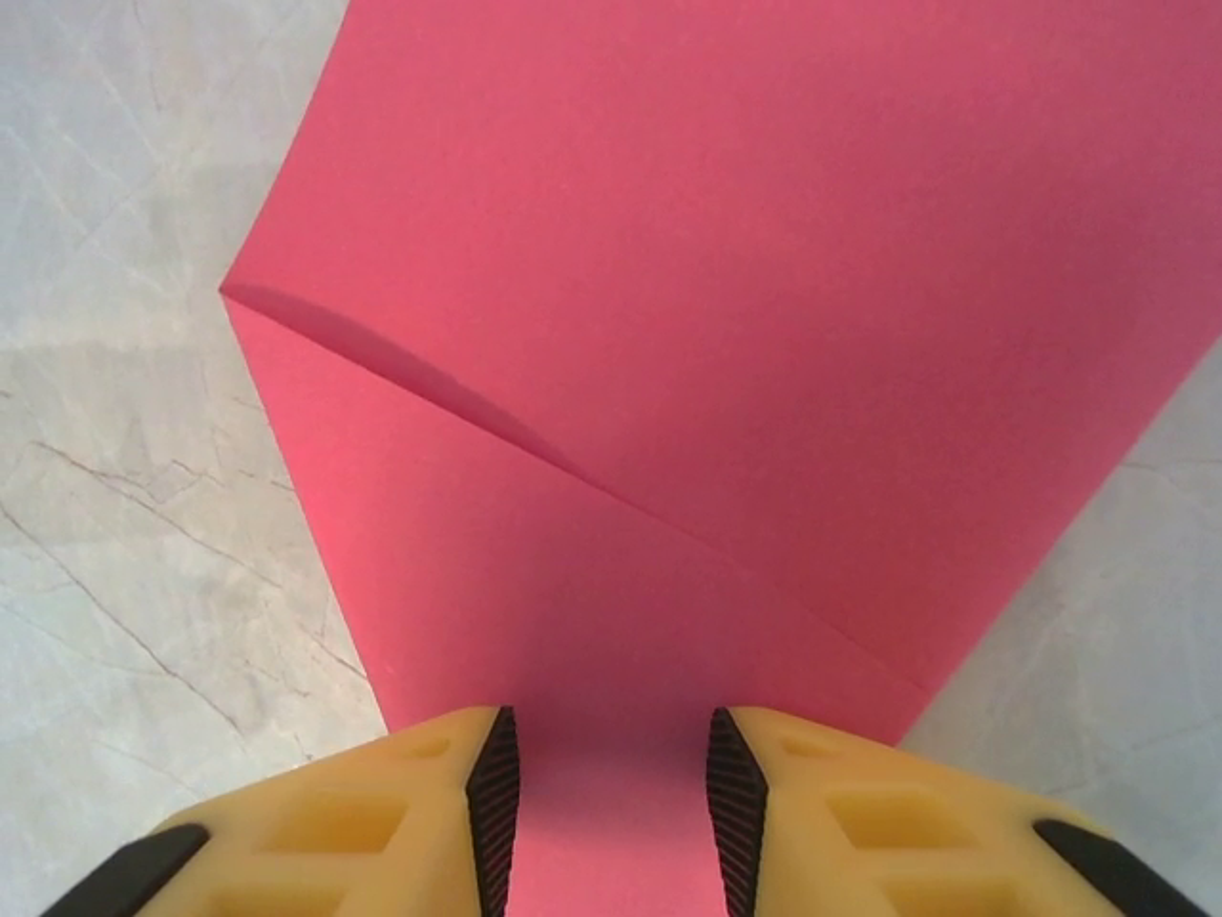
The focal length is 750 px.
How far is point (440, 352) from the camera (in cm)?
8.9
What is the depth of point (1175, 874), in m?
0.08
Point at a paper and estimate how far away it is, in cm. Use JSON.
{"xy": [701, 344], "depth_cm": 8.0}
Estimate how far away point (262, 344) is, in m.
0.10
